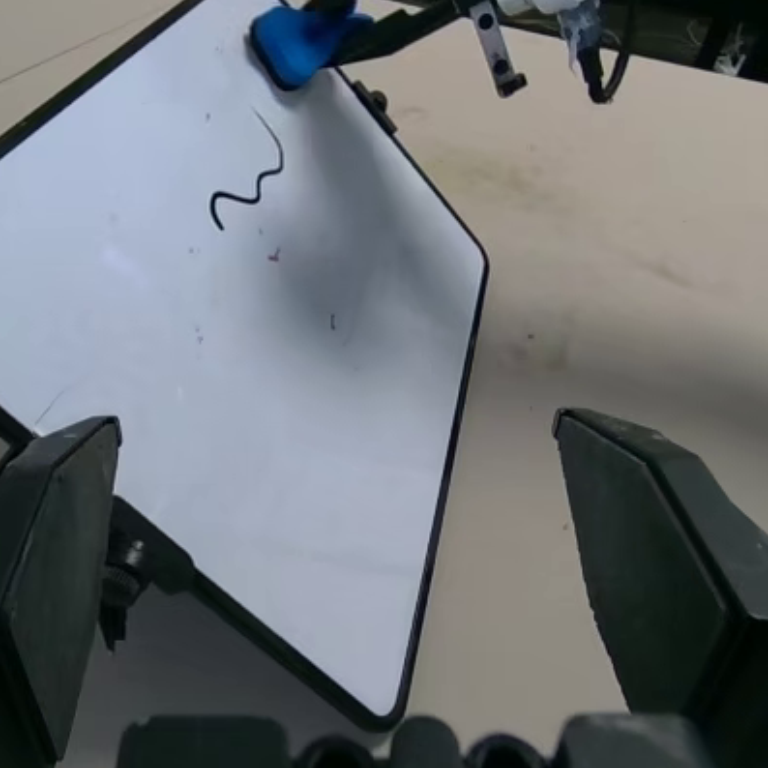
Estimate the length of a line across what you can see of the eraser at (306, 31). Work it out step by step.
Physical size ≈ 1.3 cm
Edges: (285, 6), (332, 62)
Size in pixels = √((332 − 285)² + (62 − 6)²) = 73 px
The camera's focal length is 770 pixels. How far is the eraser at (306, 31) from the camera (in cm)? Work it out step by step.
Distance from the camera = focal length × physical size ÷ size in pixels = 770 × 1.3 ÷ 73 = 13.7 cm
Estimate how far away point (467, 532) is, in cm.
12.9
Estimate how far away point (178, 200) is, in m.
0.106
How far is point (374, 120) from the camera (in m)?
0.161
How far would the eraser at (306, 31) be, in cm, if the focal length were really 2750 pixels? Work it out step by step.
Distance from the camera = focal length × physical size ÷ size in pixels = 2750 × 1.3 ÷ 73 = 49.0 cm
